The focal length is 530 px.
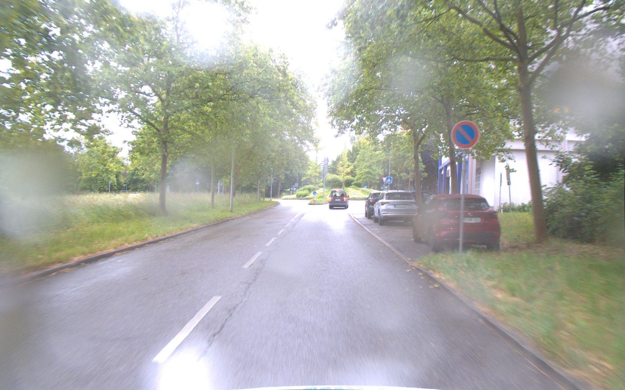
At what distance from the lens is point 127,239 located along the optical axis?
562 inches

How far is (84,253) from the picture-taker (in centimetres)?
1152

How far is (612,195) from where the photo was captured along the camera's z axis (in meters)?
16.7

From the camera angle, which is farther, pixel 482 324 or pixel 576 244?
pixel 576 244

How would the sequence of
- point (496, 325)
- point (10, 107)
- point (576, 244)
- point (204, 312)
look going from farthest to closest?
1. point (576, 244)
2. point (10, 107)
3. point (204, 312)
4. point (496, 325)

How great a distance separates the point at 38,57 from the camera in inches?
525

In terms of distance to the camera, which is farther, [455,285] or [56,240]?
[56,240]

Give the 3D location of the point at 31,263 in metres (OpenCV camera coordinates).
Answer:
(-5.11, 1.21, 9.37)

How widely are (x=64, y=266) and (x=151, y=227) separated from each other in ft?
24.6

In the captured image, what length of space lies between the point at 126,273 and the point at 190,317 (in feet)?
13.2

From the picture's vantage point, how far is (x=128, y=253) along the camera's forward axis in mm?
13309

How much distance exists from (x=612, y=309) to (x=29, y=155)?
17.9 m

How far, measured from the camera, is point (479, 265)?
9.31 meters

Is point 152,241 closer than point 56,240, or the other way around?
point 56,240

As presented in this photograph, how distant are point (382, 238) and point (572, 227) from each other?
657 cm

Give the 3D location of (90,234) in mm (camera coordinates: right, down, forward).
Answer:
(-6471, 1152, 15010)

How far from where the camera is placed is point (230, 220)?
28.6 metres

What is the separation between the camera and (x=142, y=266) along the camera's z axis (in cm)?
1084

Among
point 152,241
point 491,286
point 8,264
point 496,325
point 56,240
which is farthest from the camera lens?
point 152,241

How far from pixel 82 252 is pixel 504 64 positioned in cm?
1314

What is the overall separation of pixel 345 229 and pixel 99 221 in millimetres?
9356

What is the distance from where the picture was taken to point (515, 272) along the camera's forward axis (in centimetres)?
872

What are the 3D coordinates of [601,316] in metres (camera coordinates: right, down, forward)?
(3.02, 1.26, 5.60)
